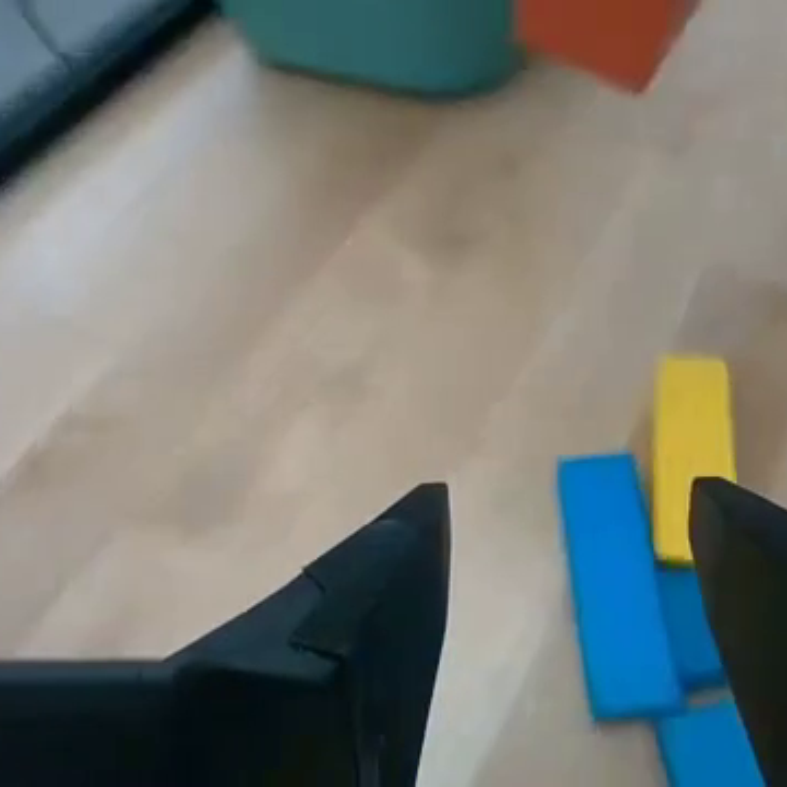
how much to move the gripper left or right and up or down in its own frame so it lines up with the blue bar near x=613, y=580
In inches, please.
Go 0.9 inches right and 2.4 inches down.

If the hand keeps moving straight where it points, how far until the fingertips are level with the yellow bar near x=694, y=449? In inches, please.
The yellow bar near x=694, y=449: 4.3 inches.

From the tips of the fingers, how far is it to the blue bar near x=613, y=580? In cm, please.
My estimate: 10.0 centimeters.

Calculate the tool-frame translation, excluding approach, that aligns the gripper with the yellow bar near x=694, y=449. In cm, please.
Go 5.1 centimeters right and 3.5 centimeters down.

